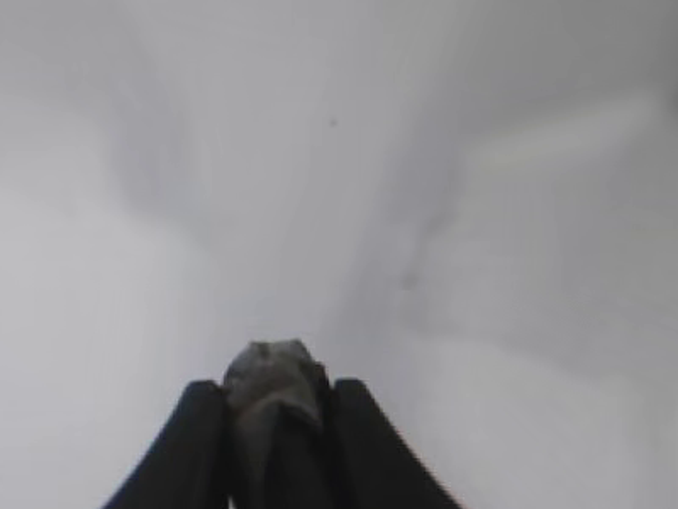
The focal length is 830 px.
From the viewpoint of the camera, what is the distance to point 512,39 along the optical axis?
0.474ft

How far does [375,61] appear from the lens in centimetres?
14.6

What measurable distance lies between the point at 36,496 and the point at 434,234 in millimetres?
100

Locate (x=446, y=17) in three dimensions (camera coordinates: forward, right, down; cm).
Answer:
(14.3, 1.8, -4.1)

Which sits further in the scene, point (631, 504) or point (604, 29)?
point (631, 504)

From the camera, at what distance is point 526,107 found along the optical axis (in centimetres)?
14.8

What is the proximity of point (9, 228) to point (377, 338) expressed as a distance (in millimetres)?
74

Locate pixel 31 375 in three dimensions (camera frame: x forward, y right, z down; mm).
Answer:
(166, -62, 25)

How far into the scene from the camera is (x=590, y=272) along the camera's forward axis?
158 millimetres

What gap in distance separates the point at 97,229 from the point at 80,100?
2.5 centimetres

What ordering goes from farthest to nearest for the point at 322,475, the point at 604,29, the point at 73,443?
the point at 73,443 > the point at 604,29 > the point at 322,475

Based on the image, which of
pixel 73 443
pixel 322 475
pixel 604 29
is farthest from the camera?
pixel 73 443

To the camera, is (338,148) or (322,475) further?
(338,148)

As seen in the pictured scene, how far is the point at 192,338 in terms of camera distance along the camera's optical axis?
0.16 meters

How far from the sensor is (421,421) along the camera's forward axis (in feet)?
0.55

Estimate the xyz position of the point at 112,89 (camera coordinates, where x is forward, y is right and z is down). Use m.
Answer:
(0.148, -0.041, -0.030)

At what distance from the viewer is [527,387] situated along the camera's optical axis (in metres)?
0.17

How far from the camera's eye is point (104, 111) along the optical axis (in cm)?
14.9

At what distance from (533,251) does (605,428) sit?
3.9 cm

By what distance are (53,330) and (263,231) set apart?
0.155 feet

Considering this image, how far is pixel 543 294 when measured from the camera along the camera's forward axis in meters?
0.16
